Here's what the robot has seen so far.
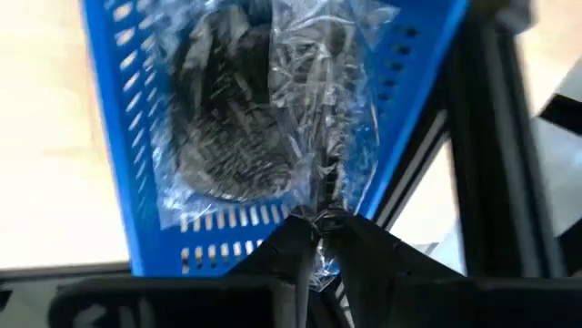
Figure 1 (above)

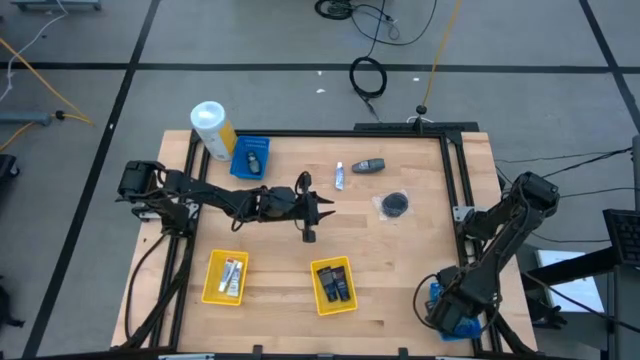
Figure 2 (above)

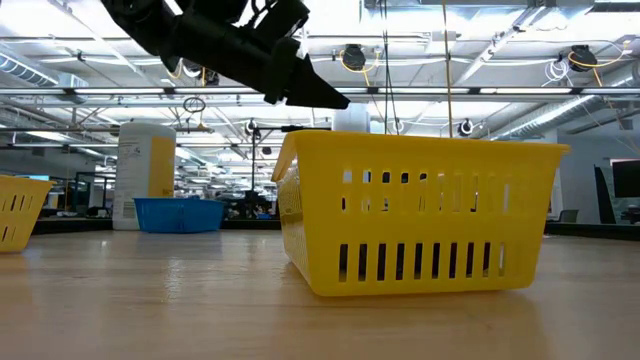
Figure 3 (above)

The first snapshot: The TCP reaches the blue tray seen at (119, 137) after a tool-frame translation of 2.5 inches to the left, 1.3 inches up and 0.4 inches back.
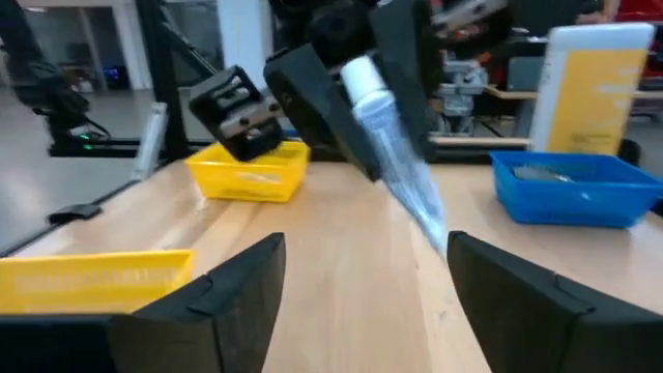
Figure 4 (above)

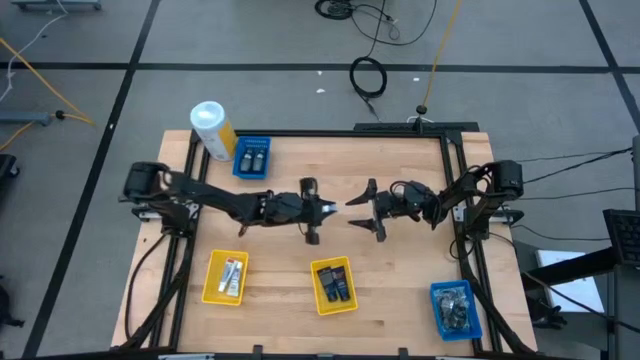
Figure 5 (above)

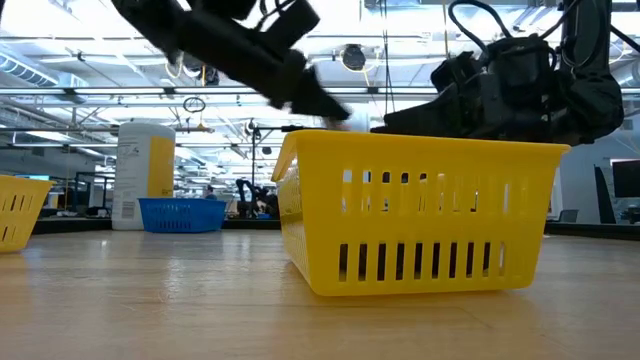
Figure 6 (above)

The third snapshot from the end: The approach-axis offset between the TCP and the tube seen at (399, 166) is 1.0 inches.
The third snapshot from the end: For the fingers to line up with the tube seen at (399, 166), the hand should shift 0.6 inches to the right.
